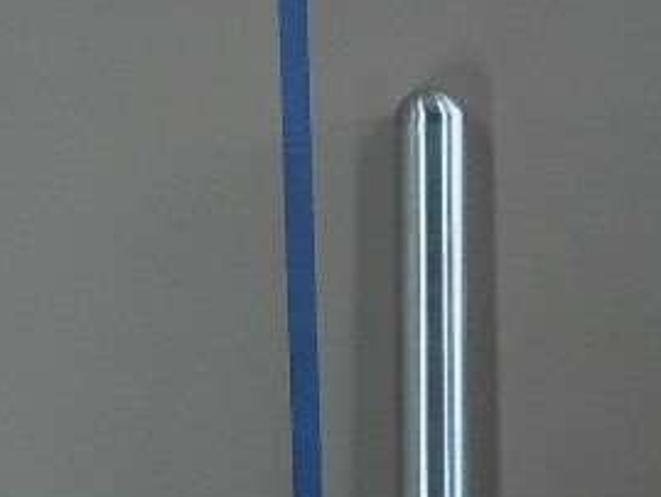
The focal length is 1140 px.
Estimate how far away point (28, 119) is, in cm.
38.3
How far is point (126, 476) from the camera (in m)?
0.382
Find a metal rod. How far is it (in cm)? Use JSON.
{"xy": [431, 119], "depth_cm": 37.7}
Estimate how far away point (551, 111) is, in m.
0.395
